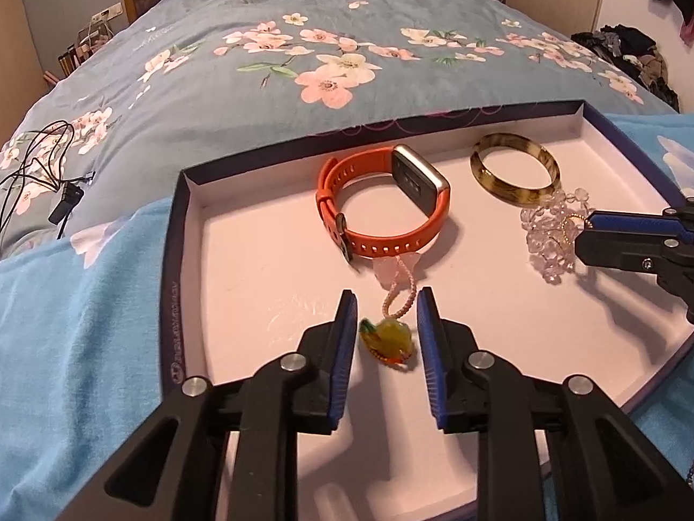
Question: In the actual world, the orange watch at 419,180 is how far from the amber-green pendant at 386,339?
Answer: 85 millimeters

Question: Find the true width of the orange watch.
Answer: 64 millimeters

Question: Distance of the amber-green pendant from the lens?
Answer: 120 millimeters

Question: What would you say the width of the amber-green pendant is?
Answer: 19 millimeters

